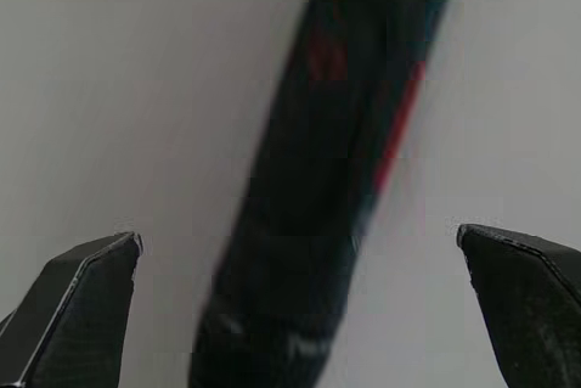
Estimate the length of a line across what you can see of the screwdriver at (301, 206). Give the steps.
Physical size ~ 3.4 cm
Edges: (248, 188), (365, 228)
Apparent size = sqrt((365 - 248)**2 + (228 - 188)**2) = 124 px
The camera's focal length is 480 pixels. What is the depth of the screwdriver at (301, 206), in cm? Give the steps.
Distance from the camera = focal length * physical size / apparent size = 480 * 3.4 / 124 = 13.2 cm
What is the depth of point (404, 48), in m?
0.123
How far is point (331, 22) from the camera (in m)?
0.123
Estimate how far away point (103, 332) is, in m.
0.080
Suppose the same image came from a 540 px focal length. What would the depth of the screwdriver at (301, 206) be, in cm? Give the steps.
Distance from the camera = focal length * physical size / apparent size = 540 * 3.4 / 124 = 14.8 cm
